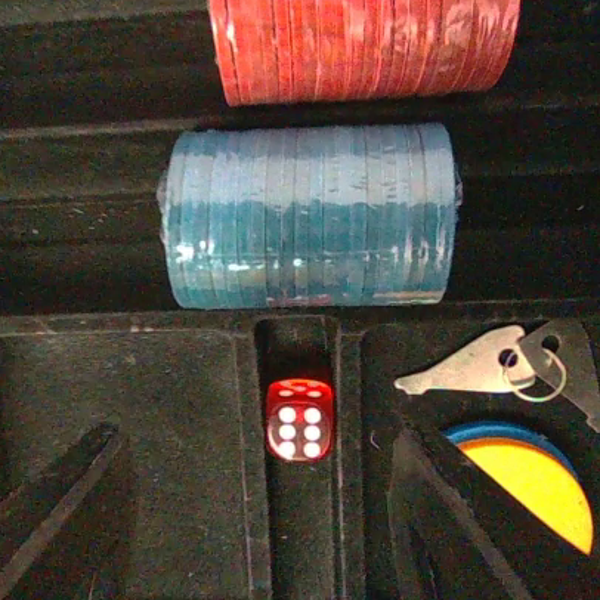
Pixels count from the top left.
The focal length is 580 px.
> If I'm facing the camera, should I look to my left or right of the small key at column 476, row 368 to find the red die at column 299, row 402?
Right
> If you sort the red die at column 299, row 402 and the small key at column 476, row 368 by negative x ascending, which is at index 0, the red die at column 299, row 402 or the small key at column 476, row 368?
The small key
